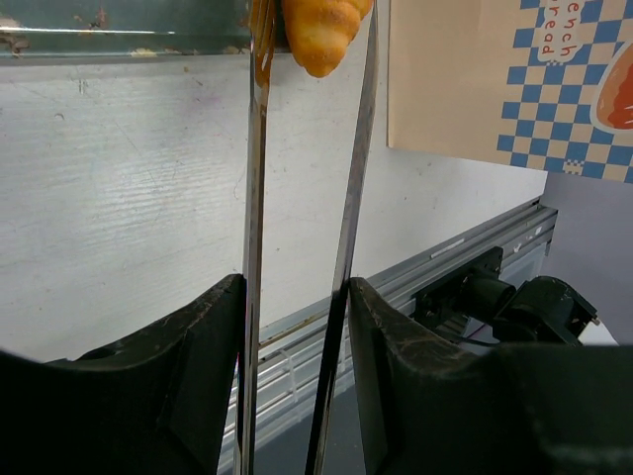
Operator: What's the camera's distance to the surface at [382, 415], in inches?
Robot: ~3.1 in
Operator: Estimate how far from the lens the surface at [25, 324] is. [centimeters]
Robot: ~22.2 cm
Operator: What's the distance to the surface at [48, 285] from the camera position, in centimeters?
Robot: ~22.4 cm
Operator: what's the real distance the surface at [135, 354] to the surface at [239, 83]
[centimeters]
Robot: ~22.5 cm
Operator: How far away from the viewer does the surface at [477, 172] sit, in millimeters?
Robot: ~490 mm
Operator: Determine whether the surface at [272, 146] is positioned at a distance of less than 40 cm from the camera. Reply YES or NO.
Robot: YES
